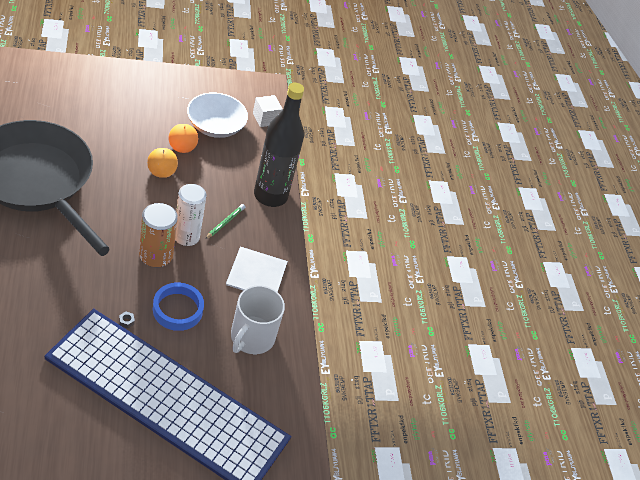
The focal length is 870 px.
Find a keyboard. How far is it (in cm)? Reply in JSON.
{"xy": [168, 399], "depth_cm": 151.2}
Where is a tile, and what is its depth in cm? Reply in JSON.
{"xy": [256, 270], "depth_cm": 174.8}
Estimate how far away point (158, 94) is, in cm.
202.8
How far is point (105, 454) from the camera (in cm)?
144.3
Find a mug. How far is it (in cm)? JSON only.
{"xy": [258, 310], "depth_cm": 166.0}
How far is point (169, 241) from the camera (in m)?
1.659
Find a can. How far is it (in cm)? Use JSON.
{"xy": [190, 214], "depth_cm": 168.1}
